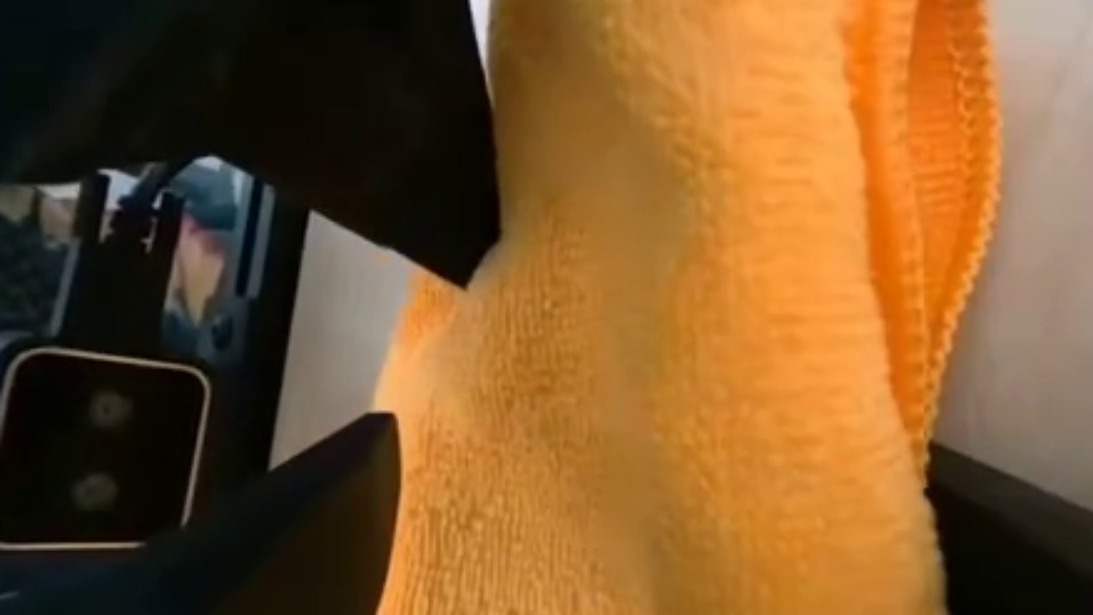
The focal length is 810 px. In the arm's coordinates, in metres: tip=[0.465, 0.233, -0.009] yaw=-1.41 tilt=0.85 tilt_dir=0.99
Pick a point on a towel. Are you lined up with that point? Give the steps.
Towel: at (690, 419)
Going straight down, the gripper lands at: (643, 459)
Error right in the picture ≈ 0.020 m
Error up in the picture ≈ 0.004 m
Picture right, in the arm's axes = (cos(yaw), sin(yaw)) = (cos(-1.41), sin(-1.41)) = (0.160, -0.987)
Picture up, in the arm's axes = (-sin(yaw), cos(yaw)) = (0.987, 0.160)
Move = error right × picture right + error up × picture up = 0.020 × (0.160, -0.987) + 0.004 × (0.987, 0.160) = (0.007, -0.019) m
Target = tip + move = (0.465, 0.233) + (0.007, -0.019) = (0.472, 0.214) m
Distance to move = √(0.007² + (-0.019)²) = 0.02025 m
Lined up (within 0.02 m)? 0.02025 ≥ 0.02, so no
